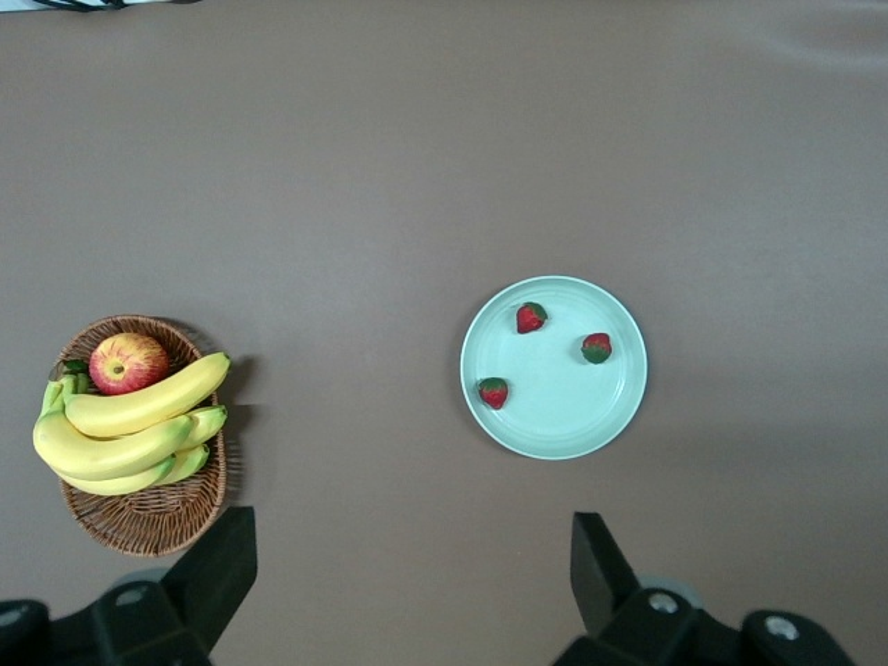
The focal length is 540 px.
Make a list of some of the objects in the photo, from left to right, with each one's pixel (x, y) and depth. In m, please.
yellow banana: [64, 448]; 0.544 m
yellow banana: [120, 486]; 0.555 m
red apple: [121, 364]; 0.571 m
brown wicker basket: [164, 521]; 0.636 m
yellow banana: [179, 393]; 0.560 m
yellow banana: [188, 462]; 0.587 m
yellow banana: [208, 421]; 0.575 m
red strawberry: [493, 391]; 0.579 m
red strawberry: [530, 317]; 0.570 m
turquoise plate: [559, 405]; 0.599 m
red strawberry: [595, 348]; 0.565 m

